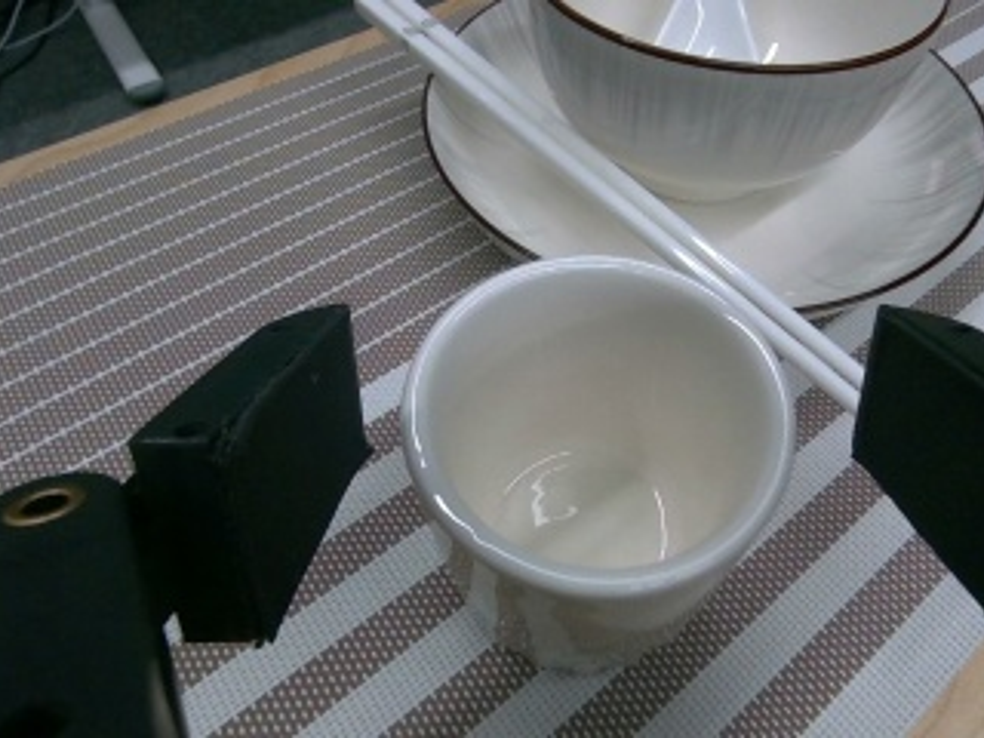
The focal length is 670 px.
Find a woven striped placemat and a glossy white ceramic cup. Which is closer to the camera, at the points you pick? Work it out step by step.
Woven striped placemat: pixel (115, 293), depth ≈ 20.9 cm
Glossy white ceramic cup: pixel (595, 462), depth ≈ 17.9 cm
Depths: 17.9 < 20.9
Answer: glossy white ceramic cup
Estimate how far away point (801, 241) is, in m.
0.219
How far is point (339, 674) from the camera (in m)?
0.148
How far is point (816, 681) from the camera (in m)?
0.150
